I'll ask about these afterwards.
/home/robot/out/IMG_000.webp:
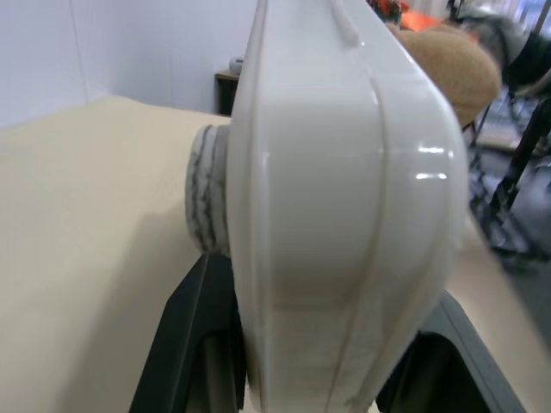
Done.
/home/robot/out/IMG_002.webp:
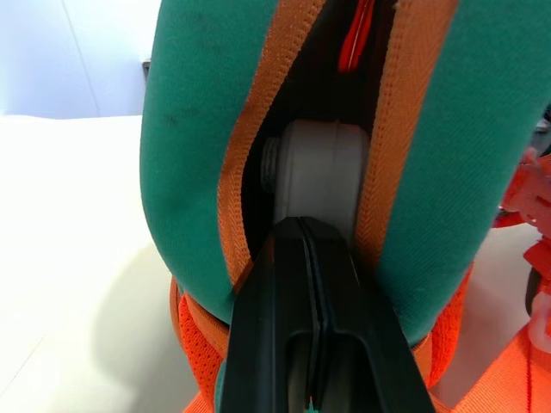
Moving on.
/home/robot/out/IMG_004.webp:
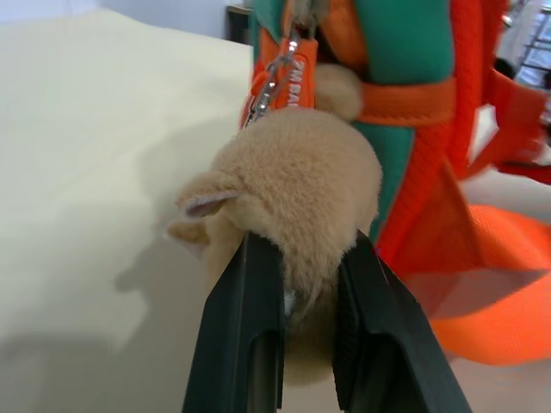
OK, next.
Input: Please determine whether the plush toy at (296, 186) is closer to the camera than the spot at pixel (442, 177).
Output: Yes
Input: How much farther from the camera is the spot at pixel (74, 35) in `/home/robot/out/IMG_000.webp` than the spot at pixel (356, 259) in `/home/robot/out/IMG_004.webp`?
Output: 0.540m
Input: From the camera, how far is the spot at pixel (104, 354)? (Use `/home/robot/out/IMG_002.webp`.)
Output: 0.210m
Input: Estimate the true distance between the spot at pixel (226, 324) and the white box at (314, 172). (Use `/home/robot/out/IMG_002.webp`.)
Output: 0.046m
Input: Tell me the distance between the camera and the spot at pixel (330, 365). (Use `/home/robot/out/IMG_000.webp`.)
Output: 0.061m
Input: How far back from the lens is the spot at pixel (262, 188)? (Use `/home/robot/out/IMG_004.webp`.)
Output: 0.073m
